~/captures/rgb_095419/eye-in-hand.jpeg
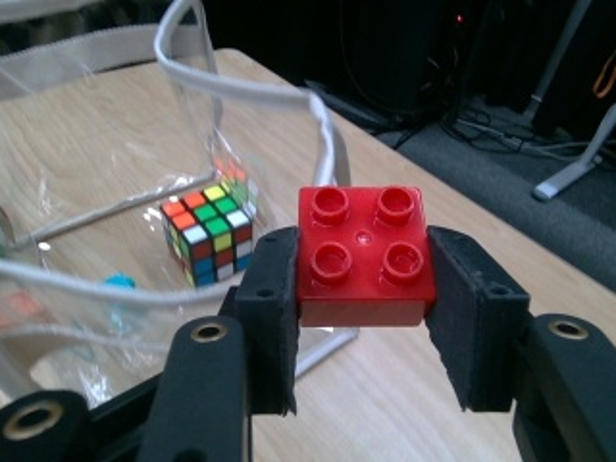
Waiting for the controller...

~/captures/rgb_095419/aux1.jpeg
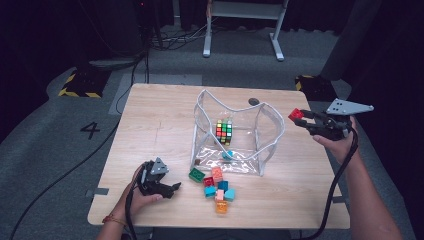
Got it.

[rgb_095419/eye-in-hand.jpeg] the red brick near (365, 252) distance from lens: 9.9 centimetres
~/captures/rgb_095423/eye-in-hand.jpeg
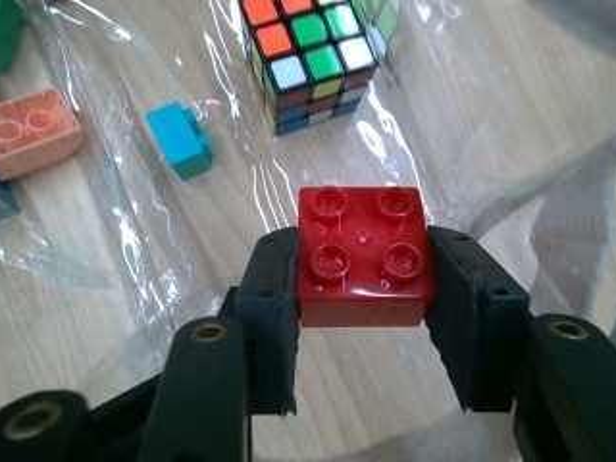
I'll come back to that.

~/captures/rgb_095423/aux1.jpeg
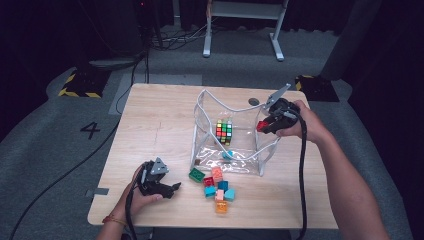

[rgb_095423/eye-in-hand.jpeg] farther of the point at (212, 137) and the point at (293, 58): The point at (212, 137)
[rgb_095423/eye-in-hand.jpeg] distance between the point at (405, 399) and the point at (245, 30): 22.5 centimetres
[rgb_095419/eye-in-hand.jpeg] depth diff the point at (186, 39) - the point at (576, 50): -136.4 centimetres
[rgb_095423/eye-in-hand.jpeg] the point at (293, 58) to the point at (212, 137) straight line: 7.6 centimetres
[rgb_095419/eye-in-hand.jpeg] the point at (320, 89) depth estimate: 185.5 centimetres
